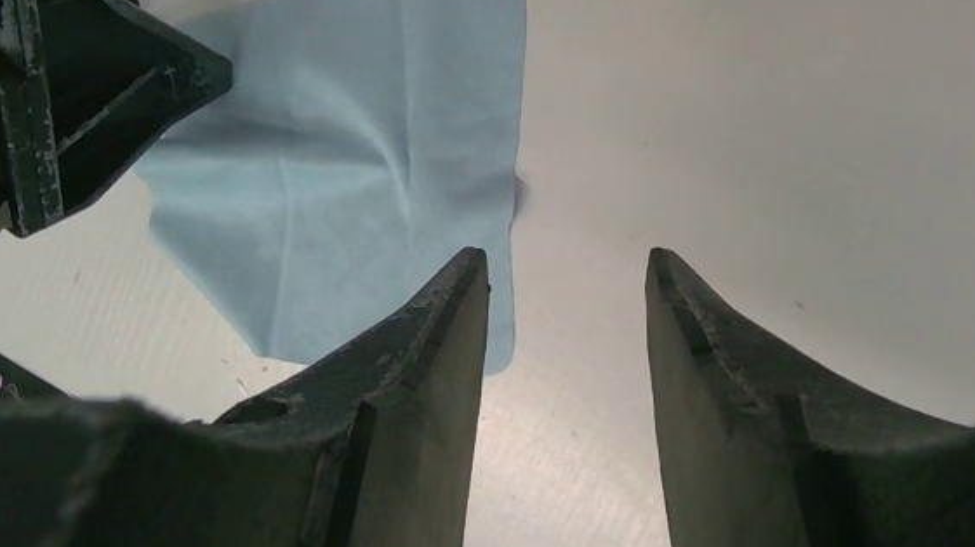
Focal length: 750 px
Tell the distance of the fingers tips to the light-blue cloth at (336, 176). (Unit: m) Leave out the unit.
0.126
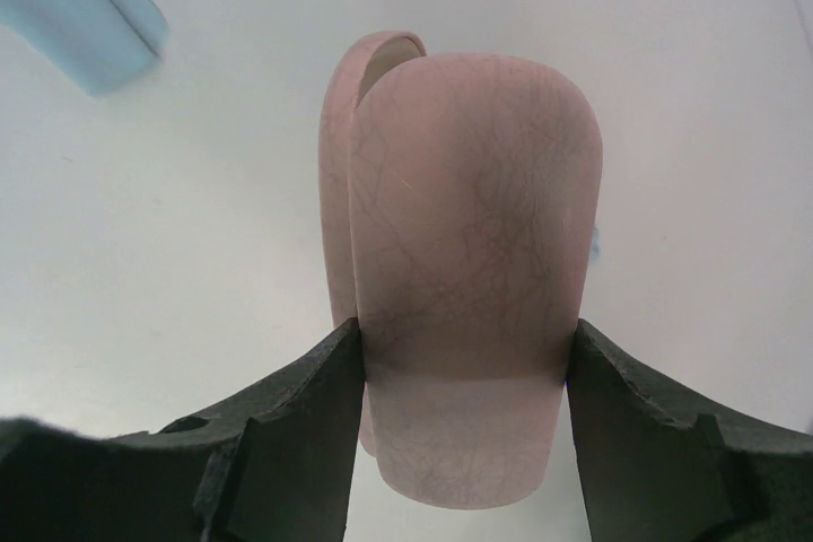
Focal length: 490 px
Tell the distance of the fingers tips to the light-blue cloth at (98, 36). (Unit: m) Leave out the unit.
0.215
